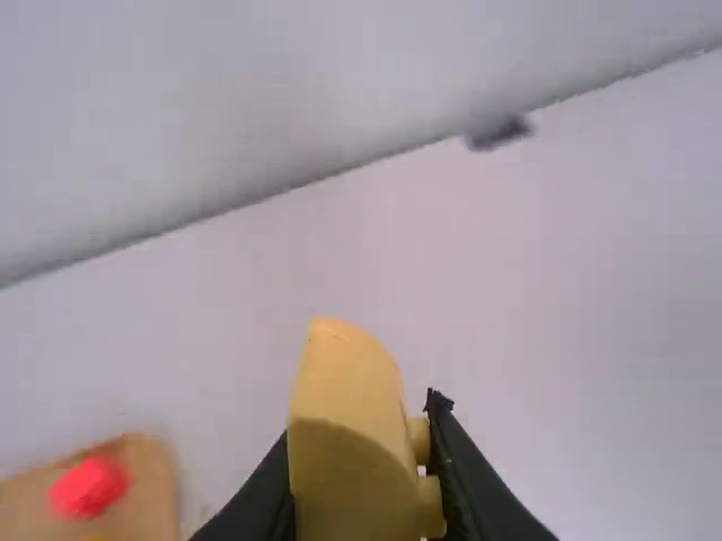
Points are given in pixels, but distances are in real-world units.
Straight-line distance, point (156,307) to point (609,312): thirty-six centimetres.
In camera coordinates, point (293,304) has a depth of thirty-six centimetres.
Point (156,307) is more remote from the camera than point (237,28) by six centimetres.
